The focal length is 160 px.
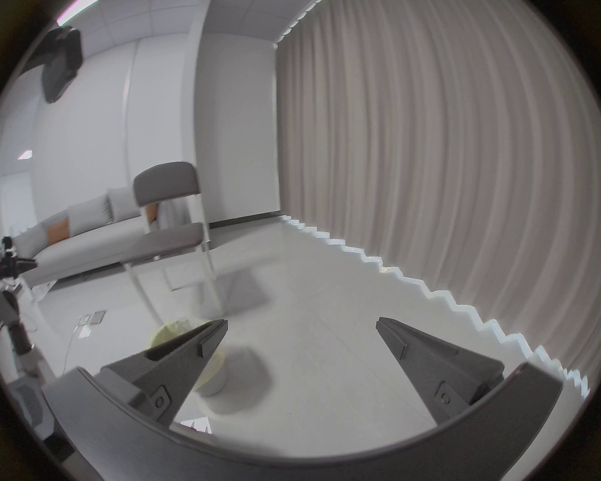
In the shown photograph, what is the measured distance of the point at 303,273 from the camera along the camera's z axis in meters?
1.144

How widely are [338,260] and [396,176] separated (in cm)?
76.5

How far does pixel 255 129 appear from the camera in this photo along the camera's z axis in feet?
6.436

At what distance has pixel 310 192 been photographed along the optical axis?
1814 mm

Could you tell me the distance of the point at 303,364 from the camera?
0.552m

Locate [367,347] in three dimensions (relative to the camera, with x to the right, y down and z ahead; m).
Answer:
(0.295, 0.467, 0.601)

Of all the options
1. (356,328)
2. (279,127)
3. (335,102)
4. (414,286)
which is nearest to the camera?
(356,328)

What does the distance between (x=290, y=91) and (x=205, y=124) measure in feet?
3.803

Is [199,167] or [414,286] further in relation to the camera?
[199,167]

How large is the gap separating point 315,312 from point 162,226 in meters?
1.411

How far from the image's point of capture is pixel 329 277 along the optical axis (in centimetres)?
109.6

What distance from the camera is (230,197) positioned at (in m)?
2.116

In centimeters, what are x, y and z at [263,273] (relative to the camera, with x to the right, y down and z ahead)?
(-26.4, 23.6, 115.1)

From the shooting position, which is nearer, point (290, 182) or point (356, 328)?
point (356, 328)

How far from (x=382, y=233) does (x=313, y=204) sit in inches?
35.50

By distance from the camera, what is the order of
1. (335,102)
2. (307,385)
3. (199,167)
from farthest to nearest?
(199,167) > (335,102) > (307,385)

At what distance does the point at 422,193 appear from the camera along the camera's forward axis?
2.621 ft

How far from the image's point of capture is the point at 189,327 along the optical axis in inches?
17.69

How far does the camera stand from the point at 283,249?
4.964ft

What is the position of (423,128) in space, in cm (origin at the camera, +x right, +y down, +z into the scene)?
(73.6, -66.8, 69.5)

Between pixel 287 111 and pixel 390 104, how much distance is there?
1.444 meters

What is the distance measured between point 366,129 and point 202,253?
4.470 feet

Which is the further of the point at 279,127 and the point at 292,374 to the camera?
the point at 279,127
